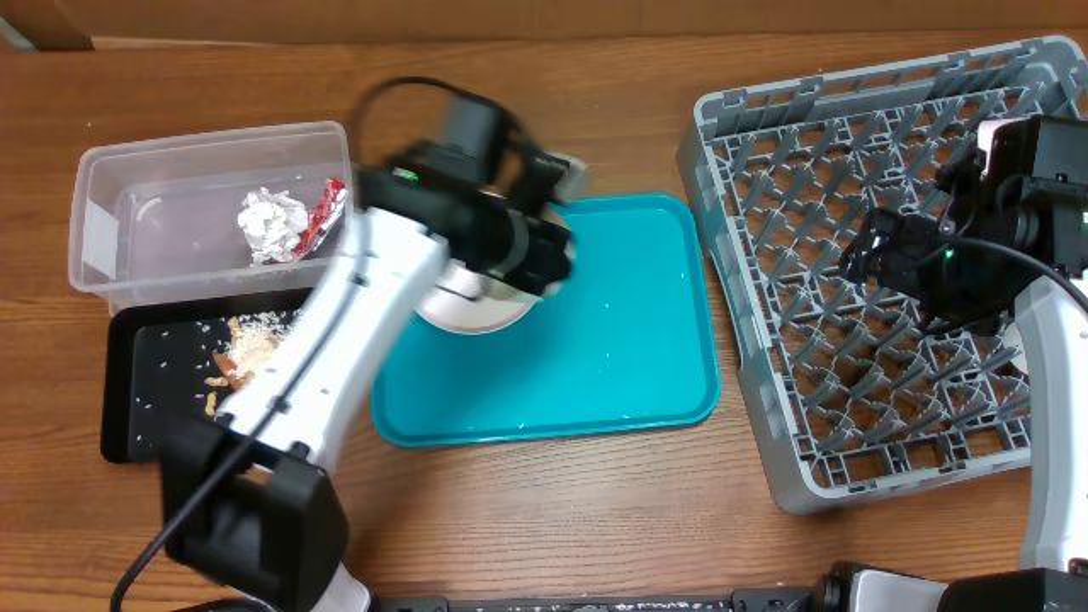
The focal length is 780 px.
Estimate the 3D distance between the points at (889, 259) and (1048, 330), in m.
0.190
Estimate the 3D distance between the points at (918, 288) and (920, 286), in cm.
0.2
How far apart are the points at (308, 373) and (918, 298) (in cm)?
49.0
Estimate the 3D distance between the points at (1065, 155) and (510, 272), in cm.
42.6
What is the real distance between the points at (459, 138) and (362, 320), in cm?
18.8
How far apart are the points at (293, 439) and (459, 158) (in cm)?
26.2
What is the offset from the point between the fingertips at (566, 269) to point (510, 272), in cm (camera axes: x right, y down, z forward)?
-5.3, 0.7, -9.0
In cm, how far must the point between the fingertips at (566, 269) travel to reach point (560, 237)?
11.1
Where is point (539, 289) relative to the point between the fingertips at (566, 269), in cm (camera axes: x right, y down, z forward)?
-2.7, 2.3, -10.6
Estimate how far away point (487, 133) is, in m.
0.602
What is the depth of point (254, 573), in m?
0.450
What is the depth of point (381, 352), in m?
0.509
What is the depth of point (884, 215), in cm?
66.6
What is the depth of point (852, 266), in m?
0.668
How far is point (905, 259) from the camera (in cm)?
64.5
